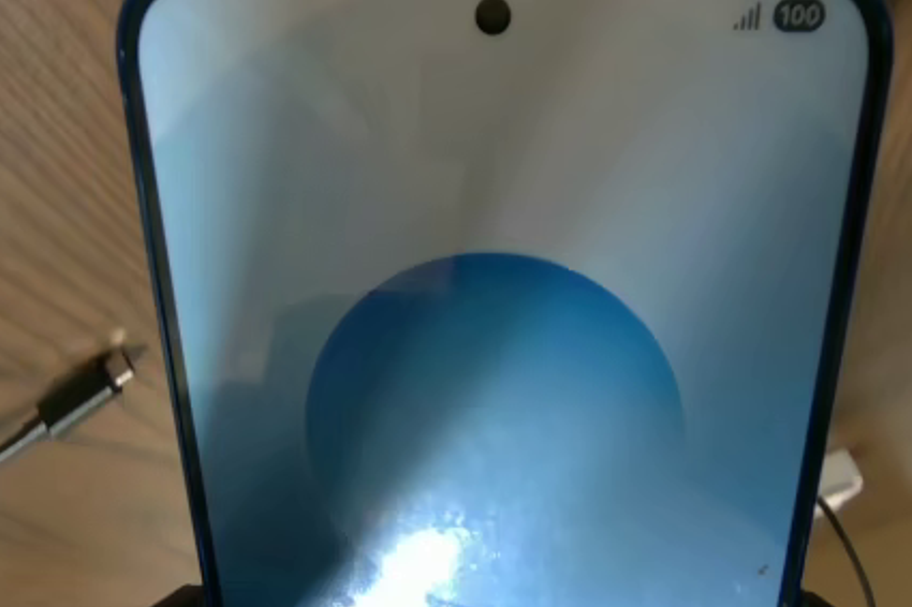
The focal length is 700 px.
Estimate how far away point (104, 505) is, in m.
0.269
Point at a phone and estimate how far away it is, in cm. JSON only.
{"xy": [503, 202], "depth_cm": 7.1}
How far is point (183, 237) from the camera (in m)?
0.074
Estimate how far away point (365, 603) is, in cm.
8.7
